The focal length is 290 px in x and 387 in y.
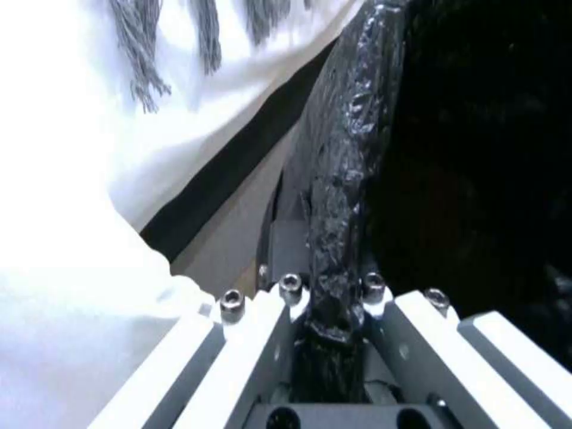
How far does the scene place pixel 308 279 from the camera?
0.10 m

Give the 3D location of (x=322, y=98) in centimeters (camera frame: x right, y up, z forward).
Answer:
(1.5, 3.6, 12.0)

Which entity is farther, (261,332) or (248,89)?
(248,89)

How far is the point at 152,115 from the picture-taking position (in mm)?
252

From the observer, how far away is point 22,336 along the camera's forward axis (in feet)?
0.53

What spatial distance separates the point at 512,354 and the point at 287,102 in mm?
450

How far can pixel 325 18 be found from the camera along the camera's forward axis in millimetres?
436

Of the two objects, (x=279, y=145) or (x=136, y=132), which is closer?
(x=136, y=132)

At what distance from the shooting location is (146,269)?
0.18m

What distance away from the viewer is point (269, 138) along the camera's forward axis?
0.48 metres

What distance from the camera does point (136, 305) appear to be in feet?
0.59

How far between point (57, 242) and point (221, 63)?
0.19 meters

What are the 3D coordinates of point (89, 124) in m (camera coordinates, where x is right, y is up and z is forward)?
(-0.148, 0.051, 0.217)

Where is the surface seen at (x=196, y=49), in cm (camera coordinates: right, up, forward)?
(-8.2, 11.4, 26.6)

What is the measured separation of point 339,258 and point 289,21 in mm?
329

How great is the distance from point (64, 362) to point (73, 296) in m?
0.04

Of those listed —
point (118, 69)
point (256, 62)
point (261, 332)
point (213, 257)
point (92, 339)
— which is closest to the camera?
point (261, 332)

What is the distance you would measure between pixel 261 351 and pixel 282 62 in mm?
358

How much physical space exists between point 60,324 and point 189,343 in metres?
0.14

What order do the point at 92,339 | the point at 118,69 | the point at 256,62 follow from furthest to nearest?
the point at 256,62
the point at 118,69
the point at 92,339

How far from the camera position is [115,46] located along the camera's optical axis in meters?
0.21

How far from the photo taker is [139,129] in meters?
0.25

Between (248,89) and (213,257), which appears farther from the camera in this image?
(213,257)
